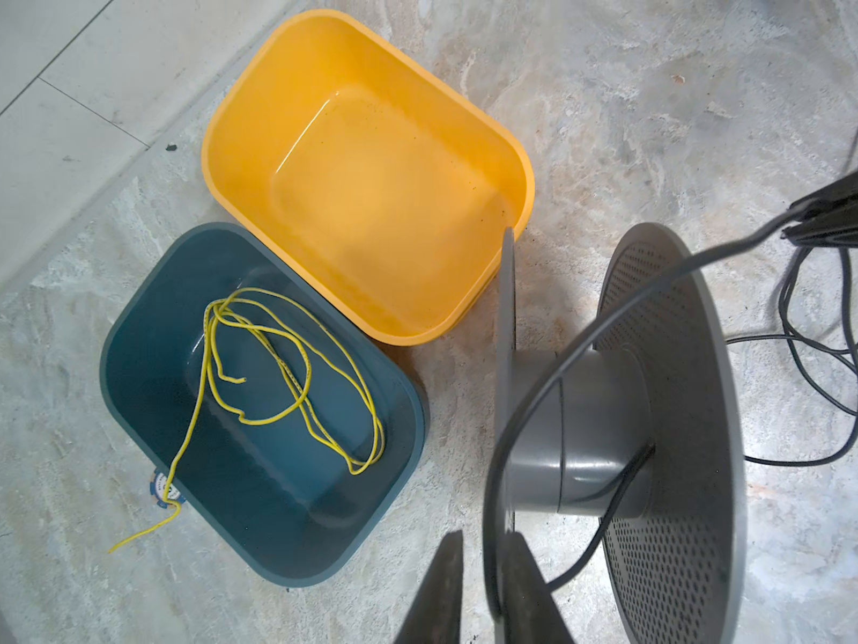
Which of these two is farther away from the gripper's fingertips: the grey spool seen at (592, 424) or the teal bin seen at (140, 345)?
The teal bin.
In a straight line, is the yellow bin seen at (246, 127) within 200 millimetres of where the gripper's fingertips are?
No.
